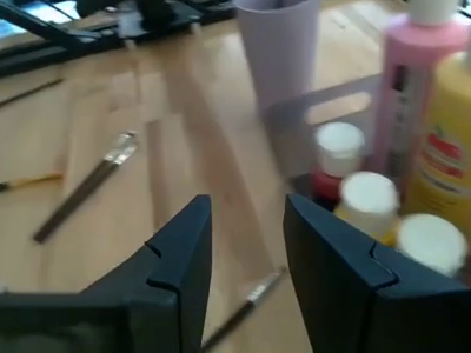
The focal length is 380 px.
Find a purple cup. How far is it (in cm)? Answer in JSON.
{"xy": [278, 28], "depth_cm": 32.8}
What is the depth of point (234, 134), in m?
0.41
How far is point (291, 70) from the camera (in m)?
0.36
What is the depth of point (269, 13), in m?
0.32
